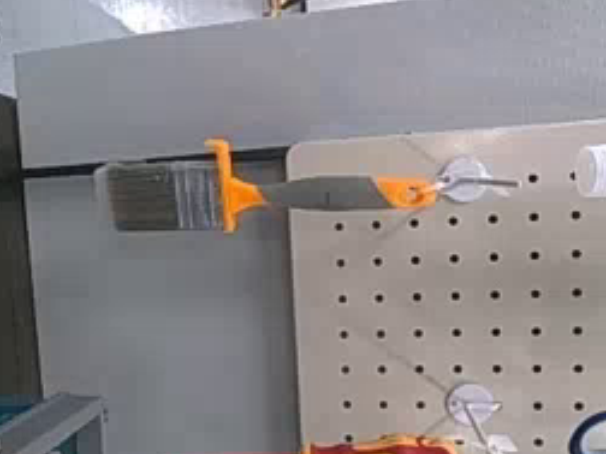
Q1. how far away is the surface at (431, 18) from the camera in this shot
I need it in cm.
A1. approximately 43.4 cm

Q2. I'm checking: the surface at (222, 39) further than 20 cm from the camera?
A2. yes

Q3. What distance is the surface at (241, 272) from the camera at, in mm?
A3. approximately 458 mm

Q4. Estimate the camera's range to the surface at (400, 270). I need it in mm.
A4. approximately 417 mm

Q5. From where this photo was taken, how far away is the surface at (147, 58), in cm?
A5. approximately 46.0 cm

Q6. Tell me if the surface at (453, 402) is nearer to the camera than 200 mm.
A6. no

